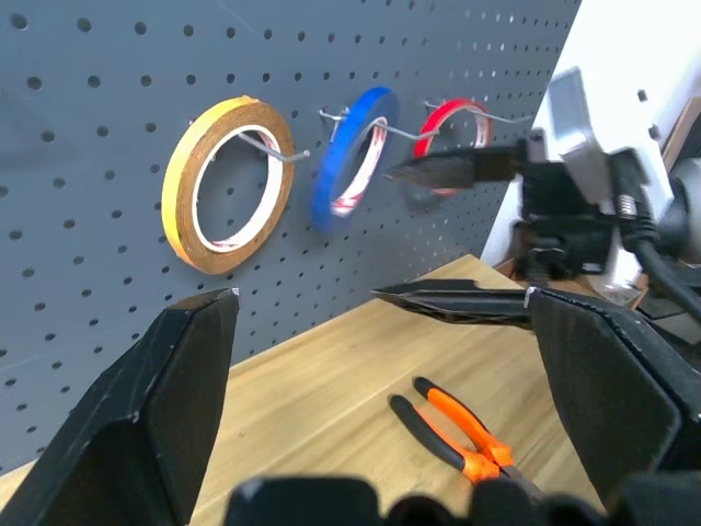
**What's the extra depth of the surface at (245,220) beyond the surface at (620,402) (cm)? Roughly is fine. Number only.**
23

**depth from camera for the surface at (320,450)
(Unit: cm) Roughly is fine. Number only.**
34

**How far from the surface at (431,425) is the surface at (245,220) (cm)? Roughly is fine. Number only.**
23

